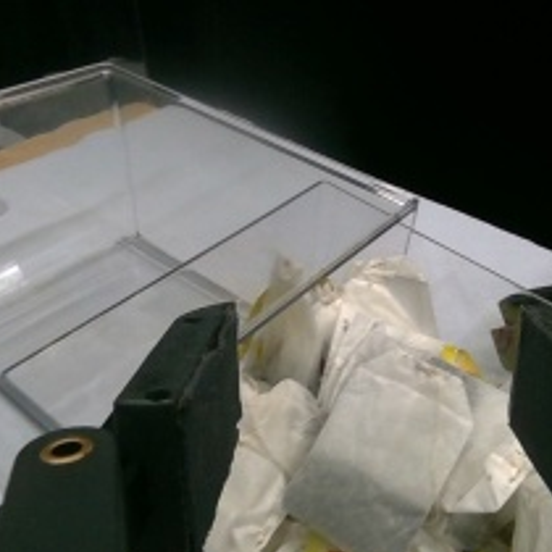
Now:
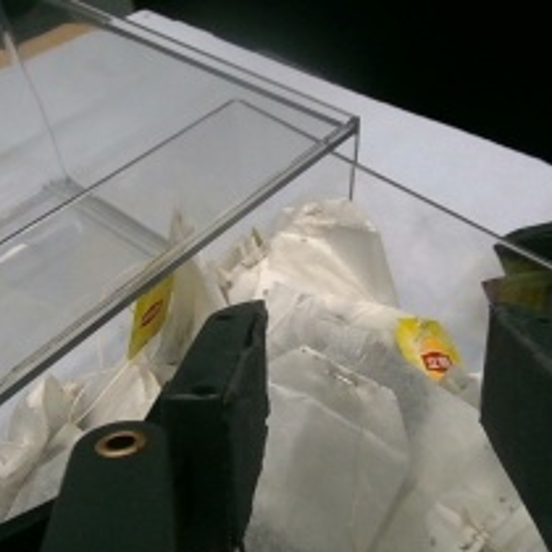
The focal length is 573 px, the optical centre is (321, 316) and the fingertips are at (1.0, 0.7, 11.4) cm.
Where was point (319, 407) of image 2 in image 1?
[407, 390]
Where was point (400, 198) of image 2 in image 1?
[443, 260]
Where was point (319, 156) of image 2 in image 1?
[391, 225]
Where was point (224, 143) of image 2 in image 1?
[316, 213]
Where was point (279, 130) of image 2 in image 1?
[360, 205]
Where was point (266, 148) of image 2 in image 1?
[350, 218]
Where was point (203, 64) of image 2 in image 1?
[288, 150]
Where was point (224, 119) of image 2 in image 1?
[315, 195]
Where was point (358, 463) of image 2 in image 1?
[436, 428]
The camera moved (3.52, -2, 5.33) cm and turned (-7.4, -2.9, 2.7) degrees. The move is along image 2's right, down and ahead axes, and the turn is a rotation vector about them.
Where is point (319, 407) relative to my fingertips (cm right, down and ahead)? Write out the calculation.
In image 1: (407, 390)
Lens distortion: small
With the camera's turn undone = (407, 390) rotated by (7.4, 2.9, -2.7) degrees = (438, 311)
Disparity in x = 438 - 319 = 119 px
Pixels from centre = 438 - 321 = 117 px
Depth = (focal length · move right - pixels from centre · move ahead) / disparity = (573 · 3.52 - 117 · 5.33) / 119 = (2016.96 - 623.61) / 119 = 1393.35 / 119 = 11.7 cm
Right of the camera = (x - centre x) · depth / focal length = (319 - 321) · 11.7 / 573 = 0.0 cm
Down from the camera = (y - centre y) · depth / focal length = (407 - 316) · 11.7 / 573 = 1.9 cm
Offset = (right, down, depth) - fingertips = (0.0, 1.9, 11.7) - (1.0, 0.7, 11.4) = (-1.0, 1.2, 0.3) cm
If I closed now, would that point be between the fingertips? maybe
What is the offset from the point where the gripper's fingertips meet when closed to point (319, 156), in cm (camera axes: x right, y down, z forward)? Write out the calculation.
In image 1: (391, 225)
Lens distortion: small
With the camera's turn undone = (391, 225) rotated by (7.4, 2.9, -2.7) degrees = (417, 142)
Disparity in x = 417 - 319 = 98 px
Pixels from centre = 417 - 321 = 96 px
Depth = (focal length · move right - pixels from centre · move ahead) / disparity = (573 · 3.52 - 96 · 5.33) / 98 = (2016.96 - 511.68) / 98 = 1505.28 / 98 = 15.4 cm
Right of the camera = (x - centre x) · depth / focal length = (319 - 321) · 15.4 / 573 = -0.1 cm
Down from the camera = (y - centre y) · depth / focal length = (156 - 316) · 15.4 / 573 = -4.3 cm
Offset = (right, down, depth) - fingertips = (-0.1, -4.3, 15.4) - (1.0, 0.7, 11.4) = (-1.1, -5.0, 4.0) cm
If I closed now, would that point be between the fingertips? no
